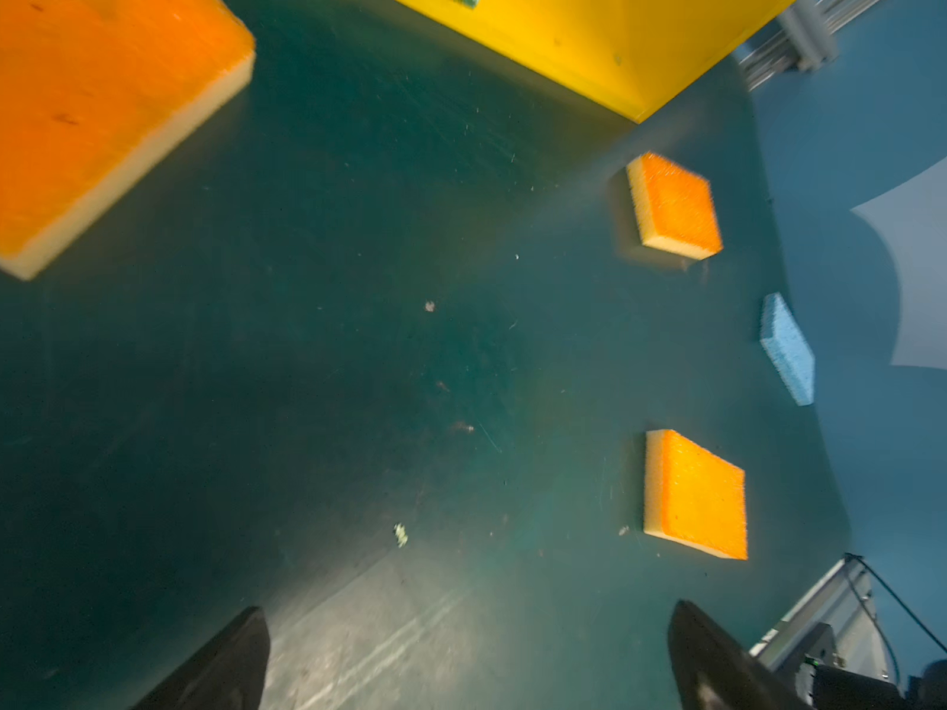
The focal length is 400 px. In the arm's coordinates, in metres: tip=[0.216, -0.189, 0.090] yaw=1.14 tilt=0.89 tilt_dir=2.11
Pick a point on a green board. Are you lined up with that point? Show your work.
Green board: pixel (190, 415)
Going straight down, the gripper lands at: (345, 569)
Error right in the picture ≈ -0.057 m
Error up in the picture ≈ 0.053 m
Picture right, in the arm's axes = (cos(yaw), sin(yaw)) = (cos(1.14), sin(1.14)) = (0.418, 0.909)
Picture up, in the arm's axes = (-sin(yaw), cos(yaw)) = (-0.909, 0.418)
Move = error right × picture right + error up × picture up = -0.057 × (0.418, 0.909) + 0.053 × (-0.909, 0.418) = (-0.072, -0.030) m
New position = tip + move = (0.216, -0.189) + (-0.072, -0.030) = (0.144, -0.219) m
Distance to move = √((-0.072)² + (-0.030)²) = 0.078 m
Lined up (within 0.02 m)? 0.078 ≥ 0.02, so no
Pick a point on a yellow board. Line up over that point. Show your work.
Yellow board: pixel (625, 52)
Going straight down, the gripper lands at: (345, 569)
Error right in the picture ≈ 0.218 m
Error up in the picture ≈ 0.380 m
Picture right, in the arm's axes = (cos(yaw), sin(yaw)) = (cos(1.14), sin(1.14)) = (0.418, 0.909)
Picture up, in the arm's axes = (-sin(yaw), cos(yaw)) = (-0.909, 0.418)
Move = error right × picture right + error up × picture up = 0.218 × (0.418, 0.909) + 0.380 × (-0.909, 0.418) = (-0.254, 0.357) m
New position = tip + move = (0.216, -0.189) + (-0.254, 0.357) = (-0.038, 0.168) m
Distance to move = √((-0.254)² + 0.357²) = 0.438 m
Lined up before the move (within 0.02 m)? 0.438 ≥ 0.02, so no
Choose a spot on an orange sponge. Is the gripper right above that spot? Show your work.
Orange sponge: pixel (692, 486)
Going straight down, the gripper lands at: (345, 569)
Error right in the picture ≈ 0.246 m
Error up in the picture ≈ 0.029 m
Picture right, in the arm's axes = (cos(yaw), sin(yaw)) = (cos(1.14), sin(1.14)) = (0.418, 0.909)
Picture up, in the arm's axes = (-sin(yaw), cos(yaw)) = (-0.909, 0.418)
Move = error right × picture right + error up × picture up = 0.246 × (0.418, 0.909) + 0.029 × (-0.909, 0.418) = (0.076, 0.236) m
New position = tip + move = (0.216, -0.189) + (0.076, 0.236) = (0.292, 0.047) m
Distance to move = √(0.076² + 0.236²) = 0.248 m
Lined up (within 0.02 m)? 0.248 ≥ 0.02, so no
